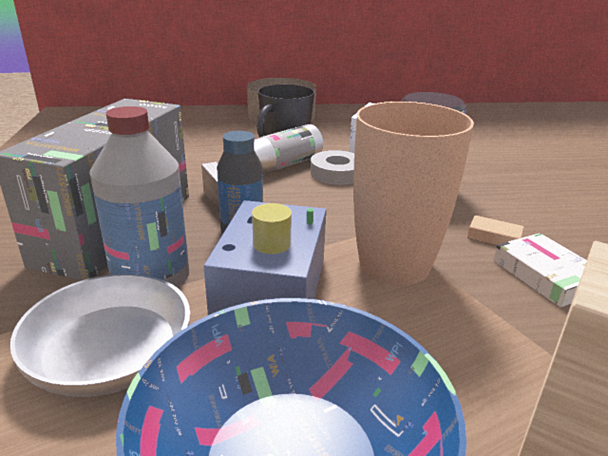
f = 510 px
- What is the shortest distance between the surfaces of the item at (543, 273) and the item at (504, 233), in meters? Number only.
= 0.005
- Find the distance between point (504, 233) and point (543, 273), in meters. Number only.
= 0.078
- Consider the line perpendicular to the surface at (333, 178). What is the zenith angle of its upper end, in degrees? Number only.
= 90
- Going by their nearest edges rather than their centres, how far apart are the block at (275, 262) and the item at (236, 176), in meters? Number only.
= 0.022
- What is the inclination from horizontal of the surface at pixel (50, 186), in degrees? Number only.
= 90
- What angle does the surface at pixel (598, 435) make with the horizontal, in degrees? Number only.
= 90
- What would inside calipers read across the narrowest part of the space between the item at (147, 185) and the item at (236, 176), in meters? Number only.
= 0.058
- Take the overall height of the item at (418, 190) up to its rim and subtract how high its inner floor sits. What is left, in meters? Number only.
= 0.140
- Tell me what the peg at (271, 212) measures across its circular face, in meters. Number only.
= 0.030
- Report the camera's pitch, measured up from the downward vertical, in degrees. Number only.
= 61
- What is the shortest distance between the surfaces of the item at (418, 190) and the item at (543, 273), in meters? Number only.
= 0.060
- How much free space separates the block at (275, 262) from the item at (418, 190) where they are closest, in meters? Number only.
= 0.025
